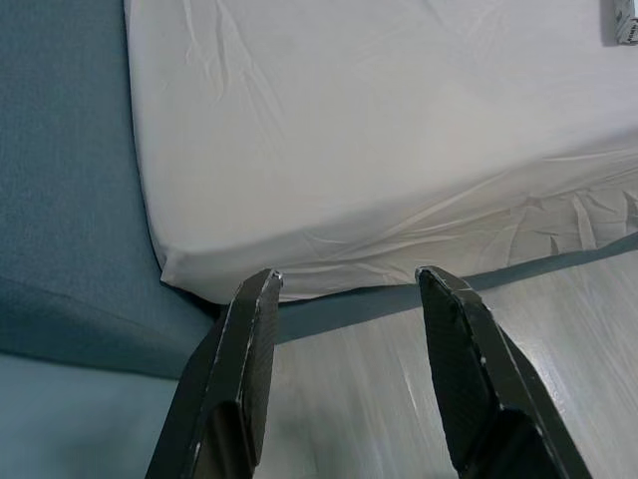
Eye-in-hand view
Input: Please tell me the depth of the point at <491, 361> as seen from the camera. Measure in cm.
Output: 7.2
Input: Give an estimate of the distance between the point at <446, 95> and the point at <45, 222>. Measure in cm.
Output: 42.0
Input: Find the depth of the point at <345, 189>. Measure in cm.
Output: 43.4
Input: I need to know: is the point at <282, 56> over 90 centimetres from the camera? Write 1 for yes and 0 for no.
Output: 0
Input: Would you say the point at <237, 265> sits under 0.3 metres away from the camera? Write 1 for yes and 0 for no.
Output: 0
